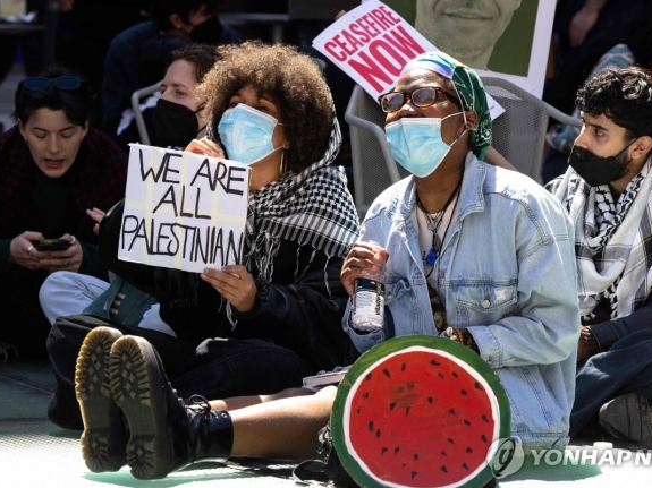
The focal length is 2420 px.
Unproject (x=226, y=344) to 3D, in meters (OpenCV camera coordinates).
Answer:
(-0.31, 0.31, 7.51)

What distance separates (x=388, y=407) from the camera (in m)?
6.03

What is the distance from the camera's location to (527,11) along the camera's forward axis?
11331 millimetres

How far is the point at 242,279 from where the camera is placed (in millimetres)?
7331

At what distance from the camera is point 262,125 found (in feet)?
26.1

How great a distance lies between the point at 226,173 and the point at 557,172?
5546mm

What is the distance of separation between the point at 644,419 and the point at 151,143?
14.6ft

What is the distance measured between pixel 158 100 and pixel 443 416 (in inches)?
182

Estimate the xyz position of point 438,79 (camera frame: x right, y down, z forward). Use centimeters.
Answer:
(32, -47, 693)

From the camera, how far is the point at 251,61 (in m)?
8.17

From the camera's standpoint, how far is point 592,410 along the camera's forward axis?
7.79m

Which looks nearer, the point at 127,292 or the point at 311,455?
the point at 311,455

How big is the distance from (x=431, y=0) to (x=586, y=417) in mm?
3878

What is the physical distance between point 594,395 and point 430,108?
1.41 meters

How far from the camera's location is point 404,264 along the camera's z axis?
275 inches

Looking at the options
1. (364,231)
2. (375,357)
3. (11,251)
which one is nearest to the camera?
(375,357)

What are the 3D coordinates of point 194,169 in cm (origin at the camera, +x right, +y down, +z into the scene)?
(-40, -23, 735)

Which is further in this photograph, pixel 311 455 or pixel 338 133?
pixel 338 133

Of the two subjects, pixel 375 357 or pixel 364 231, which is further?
pixel 364 231

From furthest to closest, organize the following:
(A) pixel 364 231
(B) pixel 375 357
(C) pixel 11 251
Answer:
(C) pixel 11 251 → (A) pixel 364 231 → (B) pixel 375 357

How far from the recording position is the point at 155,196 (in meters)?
7.40

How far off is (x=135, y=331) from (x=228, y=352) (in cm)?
39

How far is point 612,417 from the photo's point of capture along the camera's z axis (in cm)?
772
